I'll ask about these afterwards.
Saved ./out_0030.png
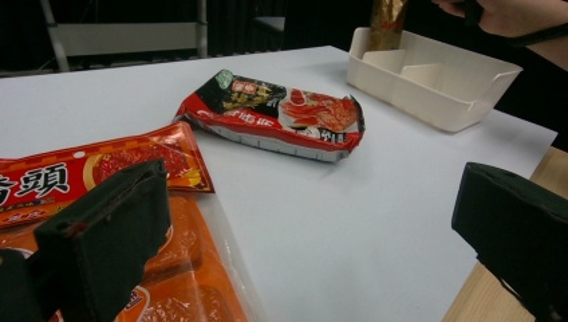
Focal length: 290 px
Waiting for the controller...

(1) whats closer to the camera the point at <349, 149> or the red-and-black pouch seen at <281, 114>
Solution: the point at <349, 149>
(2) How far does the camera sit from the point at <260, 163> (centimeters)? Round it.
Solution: 29 centimetres
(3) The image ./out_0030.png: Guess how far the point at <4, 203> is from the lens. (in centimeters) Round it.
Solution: 20 centimetres
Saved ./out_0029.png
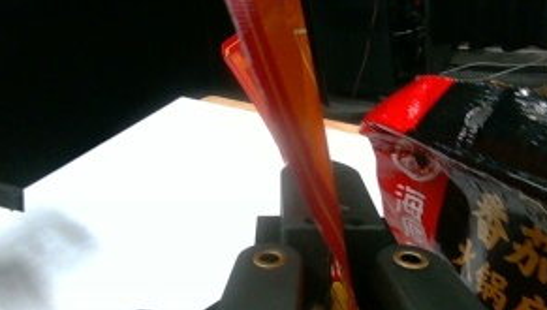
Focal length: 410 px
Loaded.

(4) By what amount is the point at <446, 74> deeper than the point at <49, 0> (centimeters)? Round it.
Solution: 82 centimetres
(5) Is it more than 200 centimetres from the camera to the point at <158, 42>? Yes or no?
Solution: no
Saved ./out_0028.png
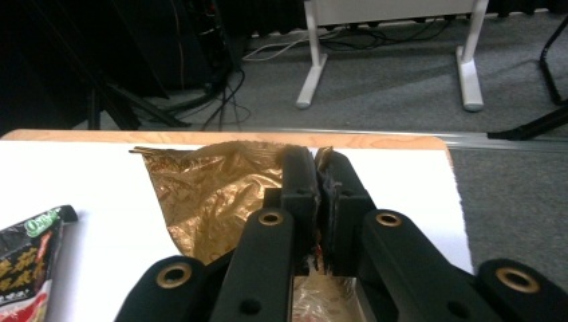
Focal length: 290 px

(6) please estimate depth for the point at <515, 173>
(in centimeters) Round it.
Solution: 98 centimetres
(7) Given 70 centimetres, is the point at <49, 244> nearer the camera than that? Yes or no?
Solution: yes
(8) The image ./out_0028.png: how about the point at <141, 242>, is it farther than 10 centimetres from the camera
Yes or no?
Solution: yes
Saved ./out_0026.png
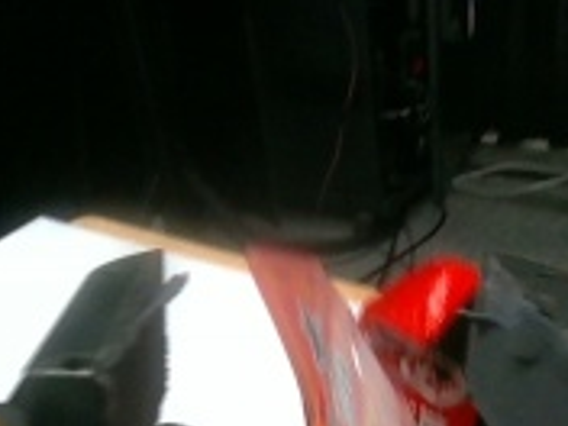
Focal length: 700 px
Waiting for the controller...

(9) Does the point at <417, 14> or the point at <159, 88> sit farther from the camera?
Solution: the point at <417, 14>
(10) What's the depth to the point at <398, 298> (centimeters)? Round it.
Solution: 26 centimetres
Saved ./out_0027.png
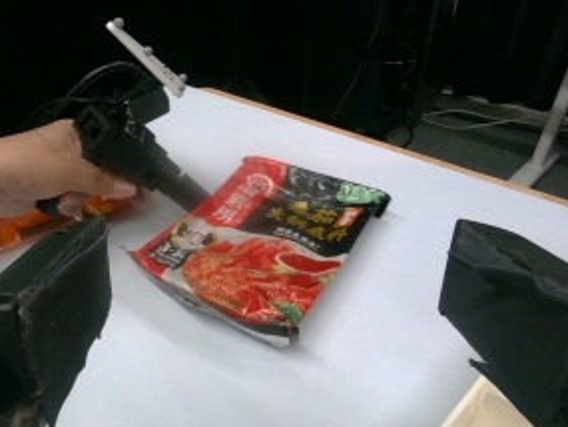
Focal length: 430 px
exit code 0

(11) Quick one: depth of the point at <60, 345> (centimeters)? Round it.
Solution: 7 centimetres
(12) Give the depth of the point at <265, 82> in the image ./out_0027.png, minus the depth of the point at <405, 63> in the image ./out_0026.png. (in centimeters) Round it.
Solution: -32 centimetres
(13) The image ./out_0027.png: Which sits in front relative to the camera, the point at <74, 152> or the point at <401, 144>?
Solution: the point at <74, 152>
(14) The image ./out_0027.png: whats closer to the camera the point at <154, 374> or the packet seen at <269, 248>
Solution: the point at <154, 374>
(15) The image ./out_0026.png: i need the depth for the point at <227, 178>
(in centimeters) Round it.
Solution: 187 centimetres
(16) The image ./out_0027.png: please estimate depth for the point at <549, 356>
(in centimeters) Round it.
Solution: 7 centimetres
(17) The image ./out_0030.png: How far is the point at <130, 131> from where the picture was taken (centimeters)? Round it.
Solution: 30 centimetres
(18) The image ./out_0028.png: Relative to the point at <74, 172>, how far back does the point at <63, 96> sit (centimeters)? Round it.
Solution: 95 centimetres
